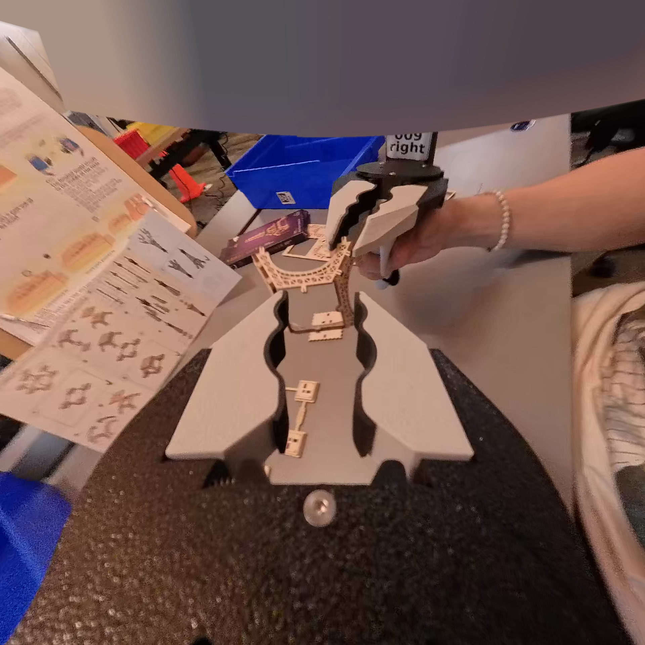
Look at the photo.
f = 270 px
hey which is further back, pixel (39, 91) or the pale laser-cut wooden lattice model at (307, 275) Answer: Pixel (39, 91).
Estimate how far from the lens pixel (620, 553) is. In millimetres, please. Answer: 195mm.
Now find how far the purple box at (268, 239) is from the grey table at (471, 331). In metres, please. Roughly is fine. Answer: 0.40m.
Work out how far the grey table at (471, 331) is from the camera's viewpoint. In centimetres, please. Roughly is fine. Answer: 29cm.
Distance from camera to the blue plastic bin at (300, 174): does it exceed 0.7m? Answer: No.
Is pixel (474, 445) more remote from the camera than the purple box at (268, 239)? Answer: No.
